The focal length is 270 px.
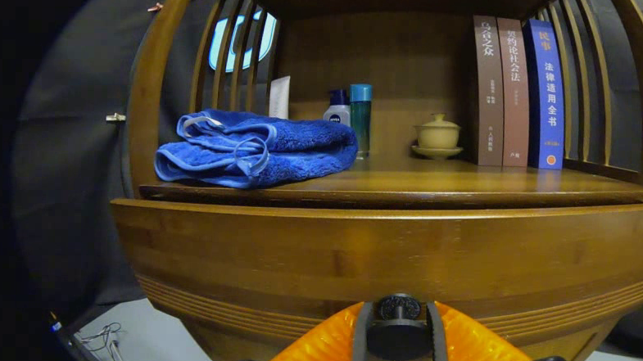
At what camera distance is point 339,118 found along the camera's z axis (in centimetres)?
45.2

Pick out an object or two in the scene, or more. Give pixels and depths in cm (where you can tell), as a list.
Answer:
- folded blue towel (251,148): 22.0 cm
- saucer (437,153): 38.4 cm
- wooden countertop (495,187)

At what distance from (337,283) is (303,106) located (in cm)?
44.3

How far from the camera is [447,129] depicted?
372 mm

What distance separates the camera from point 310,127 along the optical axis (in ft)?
0.865

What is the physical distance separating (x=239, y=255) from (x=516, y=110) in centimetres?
37.2

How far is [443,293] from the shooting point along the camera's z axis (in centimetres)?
13.7

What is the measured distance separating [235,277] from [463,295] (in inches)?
6.12

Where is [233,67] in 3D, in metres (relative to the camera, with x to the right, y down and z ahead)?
(-0.160, -0.210, 0.396)

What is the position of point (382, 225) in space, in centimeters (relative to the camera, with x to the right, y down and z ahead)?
(3.3, 2.8, 14.1)

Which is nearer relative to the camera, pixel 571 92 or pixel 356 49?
pixel 571 92

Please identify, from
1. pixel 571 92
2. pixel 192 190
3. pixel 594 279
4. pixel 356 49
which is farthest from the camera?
pixel 356 49

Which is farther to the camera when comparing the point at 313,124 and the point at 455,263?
the point at 313,124

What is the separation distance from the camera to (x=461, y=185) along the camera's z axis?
0.582ft

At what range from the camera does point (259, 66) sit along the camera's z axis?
484mm

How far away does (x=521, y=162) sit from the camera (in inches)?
11.39

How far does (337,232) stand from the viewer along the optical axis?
0.488 ft

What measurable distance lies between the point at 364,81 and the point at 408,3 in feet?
0.710
